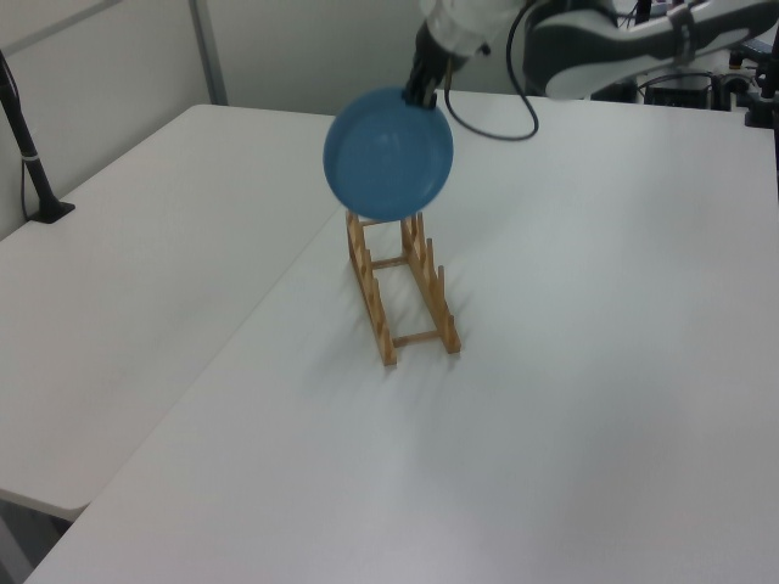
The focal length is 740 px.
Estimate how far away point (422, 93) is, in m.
0.977
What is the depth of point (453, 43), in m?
0.870
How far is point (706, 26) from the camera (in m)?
0.749
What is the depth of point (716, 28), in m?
0.750
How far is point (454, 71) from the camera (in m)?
0.940
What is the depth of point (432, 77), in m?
0.951
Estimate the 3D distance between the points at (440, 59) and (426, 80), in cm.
4.7
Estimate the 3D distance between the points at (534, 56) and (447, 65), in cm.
15.8
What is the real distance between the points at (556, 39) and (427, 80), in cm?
22.0
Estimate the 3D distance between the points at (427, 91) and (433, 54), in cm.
6.2
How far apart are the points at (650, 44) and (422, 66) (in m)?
0.306
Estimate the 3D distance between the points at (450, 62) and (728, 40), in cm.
31.3
